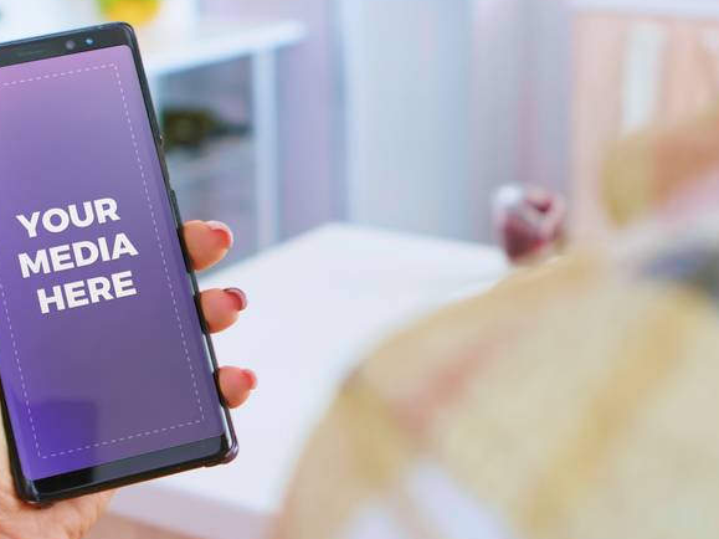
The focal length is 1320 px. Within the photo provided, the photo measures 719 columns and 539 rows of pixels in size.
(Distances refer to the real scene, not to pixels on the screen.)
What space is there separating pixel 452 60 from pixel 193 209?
83 cm

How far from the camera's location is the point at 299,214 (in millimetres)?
3639

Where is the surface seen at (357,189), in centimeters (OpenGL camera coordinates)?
(-1, 22, -356)

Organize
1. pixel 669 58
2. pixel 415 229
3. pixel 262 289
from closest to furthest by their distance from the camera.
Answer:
1. pixel 262 289
2. pixel 669 58
3. pixel 415 229

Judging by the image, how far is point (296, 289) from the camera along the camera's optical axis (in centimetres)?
144

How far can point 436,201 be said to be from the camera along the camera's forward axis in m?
3.81

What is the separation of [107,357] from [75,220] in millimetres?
84

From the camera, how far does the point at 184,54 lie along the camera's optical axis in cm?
296

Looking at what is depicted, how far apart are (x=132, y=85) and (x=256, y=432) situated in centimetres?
39

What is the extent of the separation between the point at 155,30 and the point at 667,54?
1243 mm

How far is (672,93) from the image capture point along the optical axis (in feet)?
10.6

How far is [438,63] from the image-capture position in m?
3.70

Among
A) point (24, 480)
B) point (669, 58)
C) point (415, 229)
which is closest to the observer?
point (24, 480)

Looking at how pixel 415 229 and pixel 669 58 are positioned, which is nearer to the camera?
pixel 669 58

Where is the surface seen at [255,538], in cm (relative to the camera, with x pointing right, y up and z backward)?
(-8, -21, -102)

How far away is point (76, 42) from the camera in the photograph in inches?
32.2

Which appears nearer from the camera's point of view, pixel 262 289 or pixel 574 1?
pixel 262 289

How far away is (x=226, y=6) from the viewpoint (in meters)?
3.59

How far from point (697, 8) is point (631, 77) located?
232 mm

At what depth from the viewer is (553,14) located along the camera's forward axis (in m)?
3.96

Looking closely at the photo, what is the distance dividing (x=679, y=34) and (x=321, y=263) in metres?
1.89

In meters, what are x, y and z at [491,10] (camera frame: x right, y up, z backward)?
(0.37, 0.72, -3.69)

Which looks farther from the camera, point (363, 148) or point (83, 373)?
point (363, 148)
